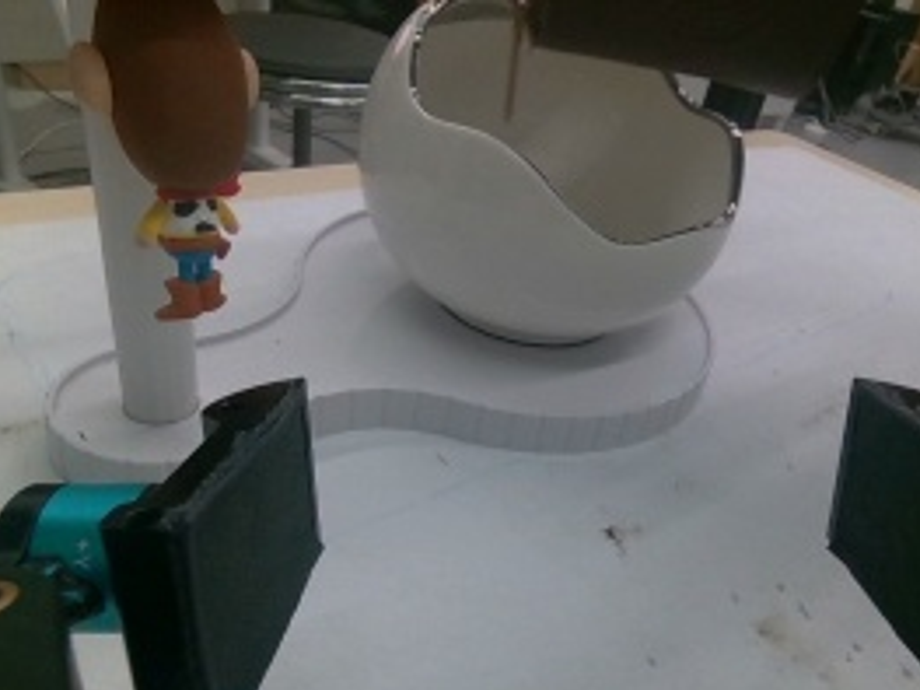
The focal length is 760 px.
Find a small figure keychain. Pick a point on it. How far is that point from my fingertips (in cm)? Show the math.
Where the fingertips would meet: at (572, 471), depth ≈ 11.4 cm
Small figure keychain: at (190, 218), depth ≈ 14.8 cm
Forward = object depth − fingertip depth = 14.8 − 11.4 = 3.4 cm
Right of the fingertips ≈ -7.2 cm
Down from the fingertips ≈ -4.7 cm
Distance = √(forward² + right² + down²) = √(3.4² + (-7.2)² + (-4.7)²) = 9.2 cm
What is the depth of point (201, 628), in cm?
7.0
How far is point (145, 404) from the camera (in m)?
0.208
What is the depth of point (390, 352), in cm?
26.2
